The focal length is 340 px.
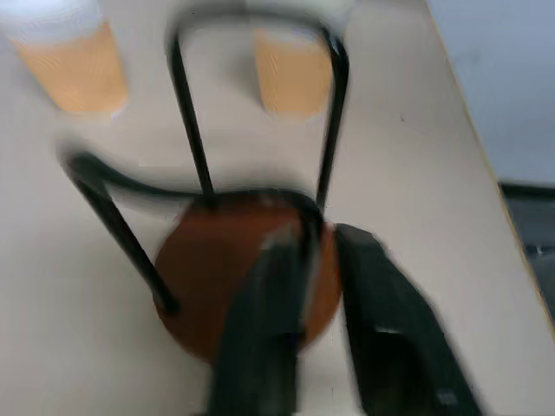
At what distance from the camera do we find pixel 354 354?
2.81 inches

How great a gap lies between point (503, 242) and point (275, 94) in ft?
0.61

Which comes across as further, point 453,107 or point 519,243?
point 453,107

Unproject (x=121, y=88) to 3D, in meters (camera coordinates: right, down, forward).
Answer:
(-0.126, -0.098, 0.274)

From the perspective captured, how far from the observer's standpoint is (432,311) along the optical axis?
65mm

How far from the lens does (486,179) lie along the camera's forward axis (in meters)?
0.24

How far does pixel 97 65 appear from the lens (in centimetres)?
24.9

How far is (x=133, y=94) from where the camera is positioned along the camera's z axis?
0.938 feet

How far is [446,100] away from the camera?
28.7 centimetres

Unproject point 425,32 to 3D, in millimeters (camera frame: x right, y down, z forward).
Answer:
(155, -186, 354)

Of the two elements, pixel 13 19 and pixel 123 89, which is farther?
pixel 123 89

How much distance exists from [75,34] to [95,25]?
0.58 inches

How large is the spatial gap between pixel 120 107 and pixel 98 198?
8.93 inches

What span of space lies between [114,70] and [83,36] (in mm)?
34

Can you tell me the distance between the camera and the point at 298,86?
250mm

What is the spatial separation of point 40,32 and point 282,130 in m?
0.17

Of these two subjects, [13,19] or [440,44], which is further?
[440,44]

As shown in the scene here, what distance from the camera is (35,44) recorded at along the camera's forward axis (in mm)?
225

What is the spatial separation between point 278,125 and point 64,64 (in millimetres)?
160

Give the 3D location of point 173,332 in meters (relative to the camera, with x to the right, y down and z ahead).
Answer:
(-0.047, 0.056, 0.154)

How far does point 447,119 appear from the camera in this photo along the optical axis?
273 mm
